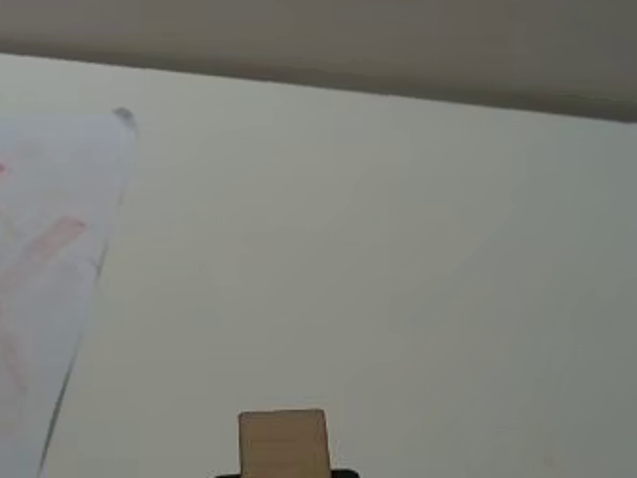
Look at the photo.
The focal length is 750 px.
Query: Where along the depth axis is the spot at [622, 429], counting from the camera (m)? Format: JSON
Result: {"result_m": 0.236}
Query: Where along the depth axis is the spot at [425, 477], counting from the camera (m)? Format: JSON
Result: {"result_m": 0.229}
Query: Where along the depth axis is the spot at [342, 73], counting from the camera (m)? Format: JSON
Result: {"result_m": 0.344}
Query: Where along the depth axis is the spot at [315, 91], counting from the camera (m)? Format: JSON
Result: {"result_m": 0.332}
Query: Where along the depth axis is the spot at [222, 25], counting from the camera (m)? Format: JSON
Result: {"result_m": 0.343}
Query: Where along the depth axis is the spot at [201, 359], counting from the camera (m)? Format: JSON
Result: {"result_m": 0.255}
